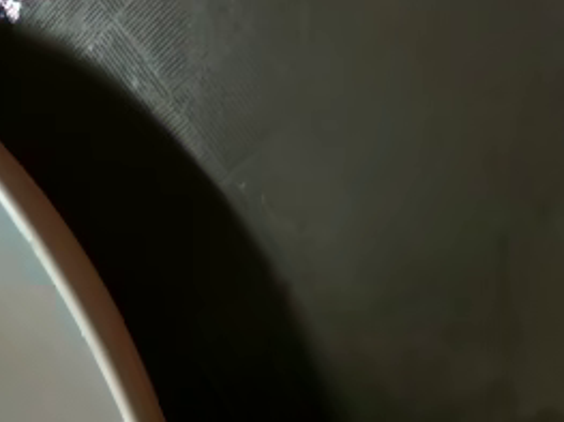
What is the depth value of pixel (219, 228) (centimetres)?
9.0 cm
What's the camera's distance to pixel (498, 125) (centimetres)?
8.0 cm
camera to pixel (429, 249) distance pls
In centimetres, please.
8.3 cm
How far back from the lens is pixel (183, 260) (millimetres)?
92 mm
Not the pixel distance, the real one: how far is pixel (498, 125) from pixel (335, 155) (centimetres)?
1.8 cm
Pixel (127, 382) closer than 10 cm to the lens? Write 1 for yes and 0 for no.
1
